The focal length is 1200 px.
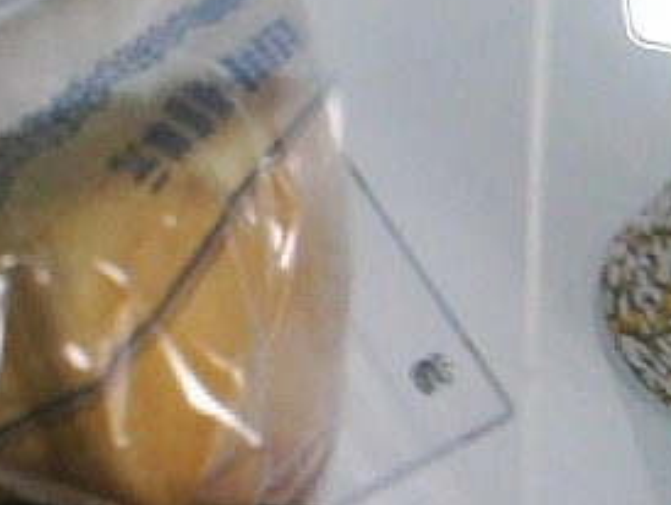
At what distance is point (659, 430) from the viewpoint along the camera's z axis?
41.3cm

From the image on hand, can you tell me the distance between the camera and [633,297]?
410 millimetres

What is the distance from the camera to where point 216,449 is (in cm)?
12.1

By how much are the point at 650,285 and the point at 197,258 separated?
0.975 feet

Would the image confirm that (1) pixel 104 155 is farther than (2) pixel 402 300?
No

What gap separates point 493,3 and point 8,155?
0.37 meters

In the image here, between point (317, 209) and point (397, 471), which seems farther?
point (397, 471)

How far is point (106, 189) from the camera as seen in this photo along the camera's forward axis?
0.416ft

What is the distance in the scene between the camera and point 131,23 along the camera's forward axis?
0.524ft

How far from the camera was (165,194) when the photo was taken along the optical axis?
12.9cm

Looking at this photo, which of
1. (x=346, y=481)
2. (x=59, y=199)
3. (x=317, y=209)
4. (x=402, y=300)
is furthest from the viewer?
(x=402, y=300)

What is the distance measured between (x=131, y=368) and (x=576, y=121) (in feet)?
1.22

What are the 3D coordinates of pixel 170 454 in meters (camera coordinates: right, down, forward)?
(-0.016, 0.020, 0.117)

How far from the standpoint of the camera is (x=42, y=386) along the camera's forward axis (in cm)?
11.5

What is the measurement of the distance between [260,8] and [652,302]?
0.864 feet

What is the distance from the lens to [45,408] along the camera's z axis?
0.378ft

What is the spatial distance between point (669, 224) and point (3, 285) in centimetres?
30.7

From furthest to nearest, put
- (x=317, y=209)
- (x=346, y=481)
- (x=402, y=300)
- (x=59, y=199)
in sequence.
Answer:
1. (x=402, y=300)
2. (x=346, y=481)
3. (x=317, y=209)
4. (x=59, y=199)

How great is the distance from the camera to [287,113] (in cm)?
14.9

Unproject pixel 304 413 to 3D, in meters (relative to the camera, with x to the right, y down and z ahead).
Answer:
(-0.003, 0.019, 0.139)

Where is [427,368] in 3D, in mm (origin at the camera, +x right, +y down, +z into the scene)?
(29, 38, 394)

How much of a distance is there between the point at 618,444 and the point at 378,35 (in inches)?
6.63
